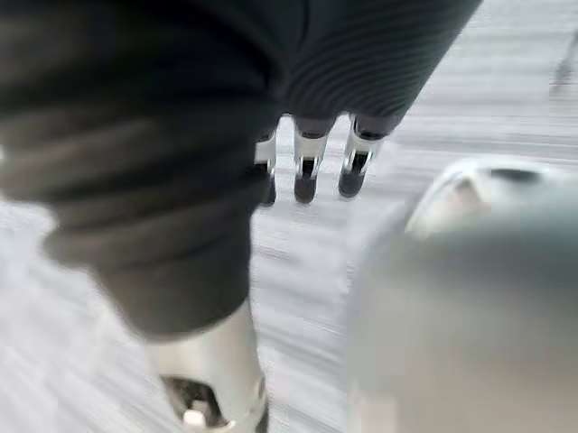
Query: how far apart the point at (x=499, y=147) and the point at (x=543, y=101)
I need it in cm.
Result: 10.1 centimetres
Query: Which of the point at (x=258, y=269) and the point at (x=499, y=147) is the camera farther from?
Result: the point at (x=258, y=269)
Query: Answer this for the image: the point at (x=340, y=229) closer to the camera than the point at (x=72, y=218)?
Result: no
Query: How far apart, point to point, are the point at (x=72, y=218) and the point at (x=460, y=242), in cm?
Result: 26.6 centimetres
